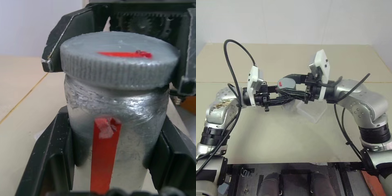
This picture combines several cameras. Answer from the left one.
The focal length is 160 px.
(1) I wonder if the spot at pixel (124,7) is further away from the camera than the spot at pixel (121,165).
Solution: Yes
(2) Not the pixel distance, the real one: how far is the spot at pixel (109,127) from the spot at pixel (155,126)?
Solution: About 0.7 inches
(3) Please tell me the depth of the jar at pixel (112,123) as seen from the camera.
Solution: About 2.2 inches
